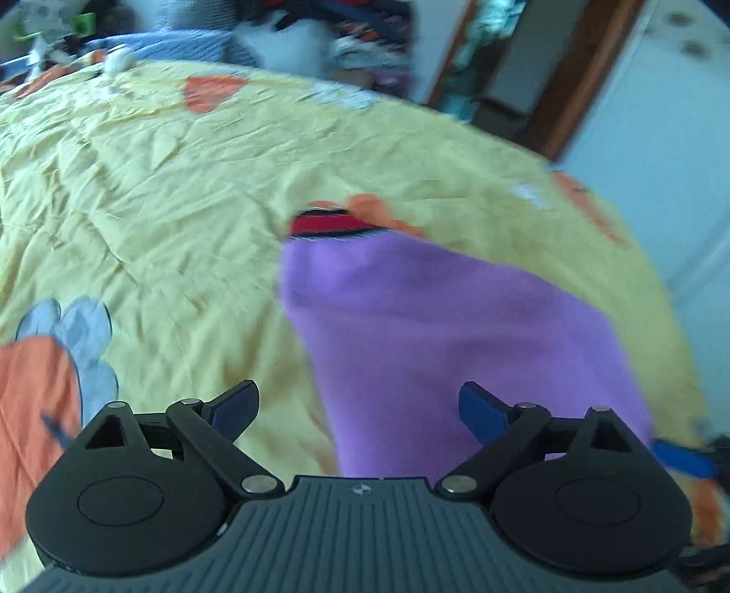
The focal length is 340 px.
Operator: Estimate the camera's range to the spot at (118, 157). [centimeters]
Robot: 23.1 centimeters.
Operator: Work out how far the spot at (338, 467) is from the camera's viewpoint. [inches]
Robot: 5.6 inches.
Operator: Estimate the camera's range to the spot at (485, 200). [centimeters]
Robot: 32.1 centimeters.
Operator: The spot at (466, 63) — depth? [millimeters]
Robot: 3232 millimeters.
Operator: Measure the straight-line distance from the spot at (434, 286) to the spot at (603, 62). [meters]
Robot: 1.306 meters.
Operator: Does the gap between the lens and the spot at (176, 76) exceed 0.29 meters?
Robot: Yes.
